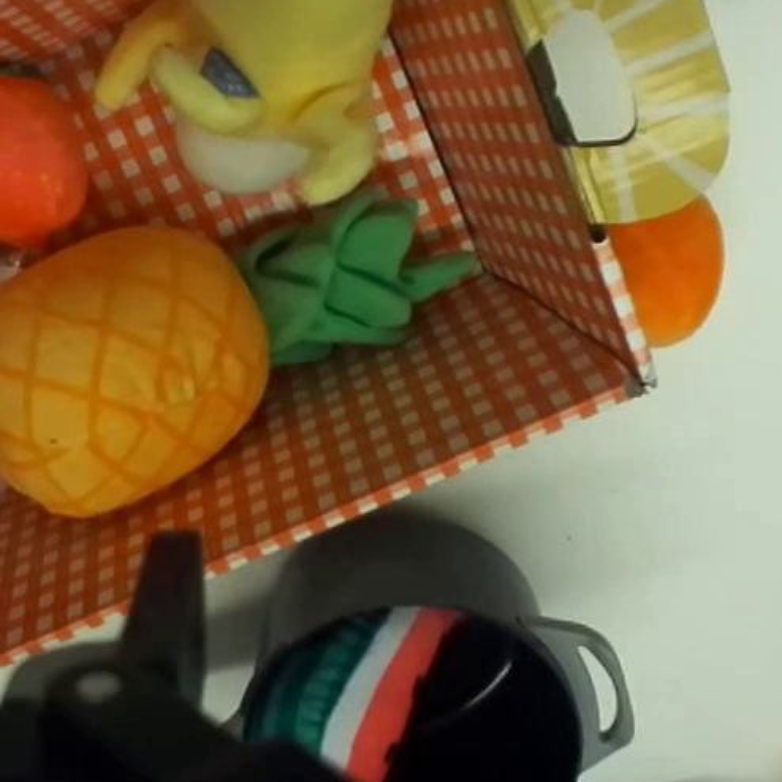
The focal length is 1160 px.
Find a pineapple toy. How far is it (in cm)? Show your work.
Position in the image: (121, 366)
Opposite edges: (52, 254), (175, 482)
Span in the image = √((175 - 52)² + (482 - 254)²) = 259 px
Real span ≈ 7.7 cm
Depth = focal length · real span / span in the image = 1160 · 7.7 / 259 = 34.5 cm
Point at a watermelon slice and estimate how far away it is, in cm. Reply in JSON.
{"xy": [358, 686], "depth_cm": 36.8}
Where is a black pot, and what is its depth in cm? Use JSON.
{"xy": [396, 564], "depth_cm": 39.5}
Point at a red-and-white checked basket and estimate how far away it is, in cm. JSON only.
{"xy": [470, 385], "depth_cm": 35.1}
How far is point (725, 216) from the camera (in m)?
0.409
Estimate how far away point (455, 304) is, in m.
0.398
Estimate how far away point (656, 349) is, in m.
0.426
